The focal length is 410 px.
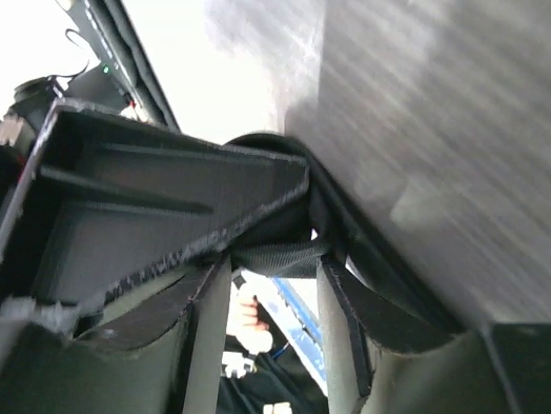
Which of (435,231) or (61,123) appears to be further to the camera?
(61,123)

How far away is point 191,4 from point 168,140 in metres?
0.056

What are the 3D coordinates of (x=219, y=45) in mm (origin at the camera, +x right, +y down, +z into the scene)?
(-21, -60, 153)

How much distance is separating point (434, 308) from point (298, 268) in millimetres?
47

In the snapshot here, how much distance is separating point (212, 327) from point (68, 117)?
7.8 cm

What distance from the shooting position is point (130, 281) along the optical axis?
11.4 centimetres

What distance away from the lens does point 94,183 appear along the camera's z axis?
12.3cm

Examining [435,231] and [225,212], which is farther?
[225,212]

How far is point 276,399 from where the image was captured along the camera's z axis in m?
1.013

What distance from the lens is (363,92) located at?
0.090m

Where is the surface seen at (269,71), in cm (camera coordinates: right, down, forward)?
(-0.2, -4.2, 12.7)

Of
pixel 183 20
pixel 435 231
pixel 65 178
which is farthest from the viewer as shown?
pixel 183 20

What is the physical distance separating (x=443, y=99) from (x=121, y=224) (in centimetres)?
9.7

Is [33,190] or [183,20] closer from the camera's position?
[33,190]

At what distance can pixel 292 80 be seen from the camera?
0.383 feet

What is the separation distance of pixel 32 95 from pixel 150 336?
0.500 m

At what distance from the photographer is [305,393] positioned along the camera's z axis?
102.4cm

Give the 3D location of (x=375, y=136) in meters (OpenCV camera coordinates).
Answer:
(0.024, -0.017, 0.096)

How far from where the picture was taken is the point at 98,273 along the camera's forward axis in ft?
0.385

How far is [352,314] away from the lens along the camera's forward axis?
0.284 feet

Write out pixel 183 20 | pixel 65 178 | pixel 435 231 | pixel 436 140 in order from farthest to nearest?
1. pixel 183 20
2. pixel 65 178
3. pixel 435 231
4. pixel 436 140

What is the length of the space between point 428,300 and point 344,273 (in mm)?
27

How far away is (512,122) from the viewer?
0.199 feet
